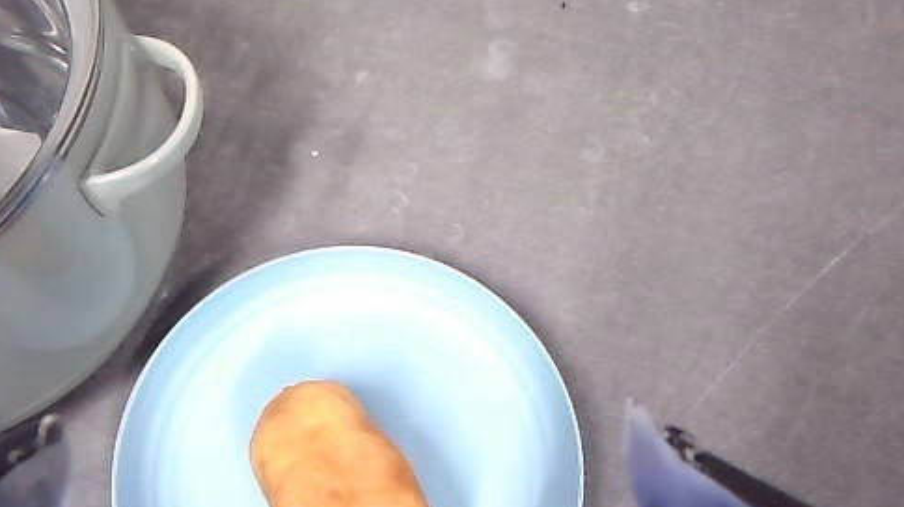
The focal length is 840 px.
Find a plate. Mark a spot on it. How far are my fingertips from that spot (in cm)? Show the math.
Where the fingertips would meet: pixel (353, 441), depth ≈ 13.4 cm
Plate: pixel (489, 375), depth ≈ 38.3 cm
Forward = object depth − fingertip depth = 38.3 − 13.4 = 24.9 cm
Right of the fingertips ≈ 6.2 cm
Down from the fingertips ≈ 1.8 cm
Distance = √(forward² + right² + down²) = √(24.9² + 6.2² + 1.8²) = 25.7 cm
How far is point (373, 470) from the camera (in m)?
0.324
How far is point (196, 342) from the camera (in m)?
0.389
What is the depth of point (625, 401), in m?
0.381
